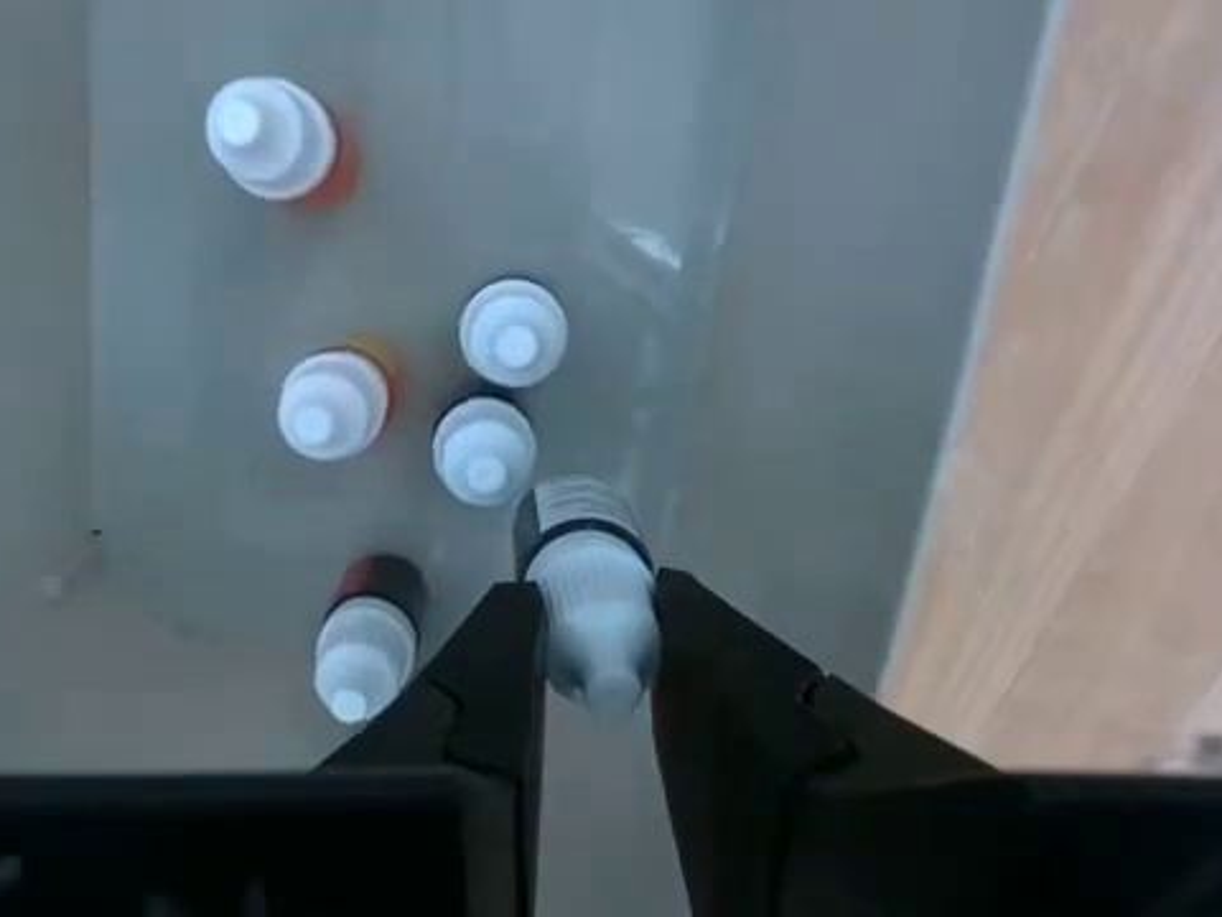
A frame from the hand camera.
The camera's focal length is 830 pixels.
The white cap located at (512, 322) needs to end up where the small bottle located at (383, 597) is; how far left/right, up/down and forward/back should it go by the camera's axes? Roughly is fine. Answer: 1 in to the left, 2 in down and 1 in forward.
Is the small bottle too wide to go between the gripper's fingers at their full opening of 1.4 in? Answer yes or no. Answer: No.
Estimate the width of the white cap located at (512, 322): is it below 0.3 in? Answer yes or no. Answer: No.
